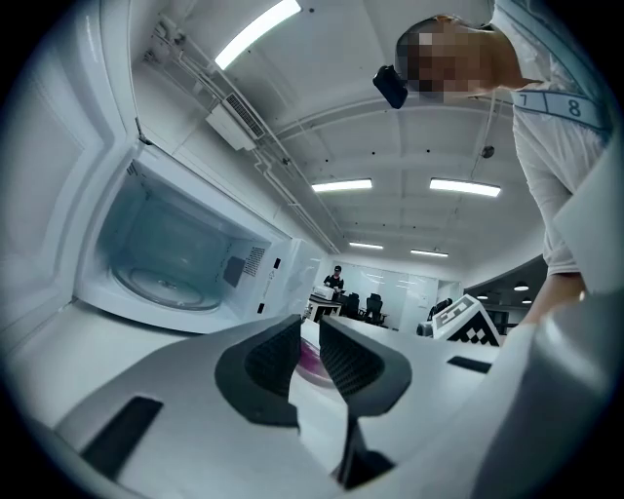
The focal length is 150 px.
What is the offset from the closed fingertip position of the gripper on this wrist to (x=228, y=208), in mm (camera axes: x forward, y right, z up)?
(115, -148, 119)

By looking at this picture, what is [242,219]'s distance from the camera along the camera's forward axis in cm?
24.6

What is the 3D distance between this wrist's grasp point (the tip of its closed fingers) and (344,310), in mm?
5522

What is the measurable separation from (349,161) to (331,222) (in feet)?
9.543

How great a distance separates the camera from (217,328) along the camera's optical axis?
220 millimetres

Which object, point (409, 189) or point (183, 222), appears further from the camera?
point (409, 189)

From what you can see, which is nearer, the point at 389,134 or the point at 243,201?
the point at 389,134

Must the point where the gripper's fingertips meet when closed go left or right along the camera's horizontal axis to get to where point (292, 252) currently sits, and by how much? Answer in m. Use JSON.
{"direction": "left", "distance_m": 0.052}

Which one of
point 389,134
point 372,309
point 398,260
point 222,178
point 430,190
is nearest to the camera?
point 389,134

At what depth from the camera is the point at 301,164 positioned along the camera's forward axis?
3.423 metres

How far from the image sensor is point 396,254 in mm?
5369

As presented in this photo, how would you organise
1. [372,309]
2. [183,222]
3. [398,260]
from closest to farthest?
[183,222] < [372,309] < [398,260]

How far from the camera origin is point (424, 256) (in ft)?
16.031

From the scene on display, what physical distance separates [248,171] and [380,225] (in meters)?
4.567

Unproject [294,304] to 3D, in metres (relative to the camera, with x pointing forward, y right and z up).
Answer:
(0.312, -0.037, -0.128)

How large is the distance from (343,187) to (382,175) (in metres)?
1.219

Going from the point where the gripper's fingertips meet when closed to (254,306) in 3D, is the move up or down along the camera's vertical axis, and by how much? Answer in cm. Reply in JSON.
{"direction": "down", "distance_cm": 7.1}

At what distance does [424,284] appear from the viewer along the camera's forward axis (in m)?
4.610

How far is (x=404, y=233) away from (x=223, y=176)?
5.609m

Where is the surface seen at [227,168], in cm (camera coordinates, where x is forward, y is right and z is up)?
(245.6, -164.7, 154.9)

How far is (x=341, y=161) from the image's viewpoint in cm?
302.2

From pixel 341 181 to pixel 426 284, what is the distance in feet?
16.322

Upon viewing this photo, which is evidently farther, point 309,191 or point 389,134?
point 309,191

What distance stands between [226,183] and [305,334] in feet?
10.014

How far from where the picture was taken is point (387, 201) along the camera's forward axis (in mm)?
3754

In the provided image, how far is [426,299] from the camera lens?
4.420 m

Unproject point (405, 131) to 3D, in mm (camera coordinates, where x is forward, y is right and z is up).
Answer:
(1861, 1588, 1974)
